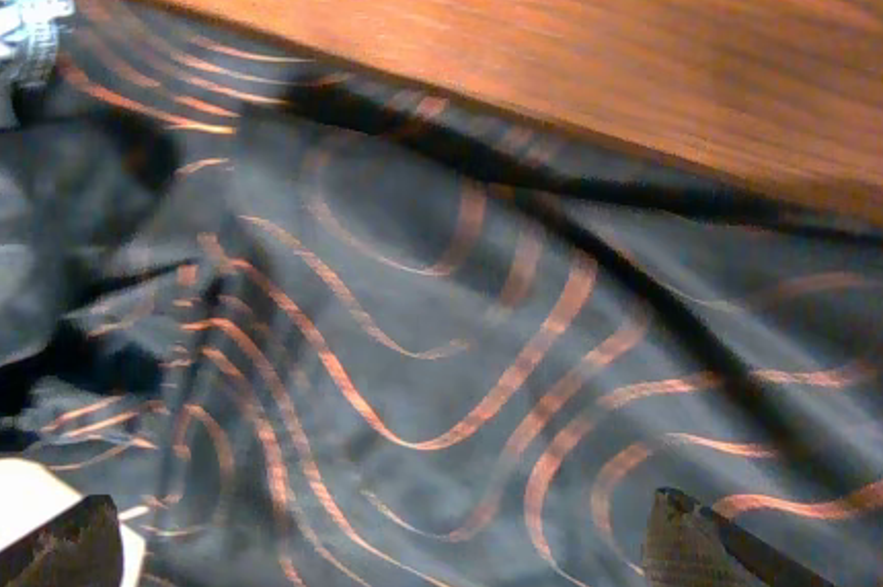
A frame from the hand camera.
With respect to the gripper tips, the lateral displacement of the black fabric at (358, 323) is 0.6cm to the left.
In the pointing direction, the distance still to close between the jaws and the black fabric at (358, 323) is 10.5cm.
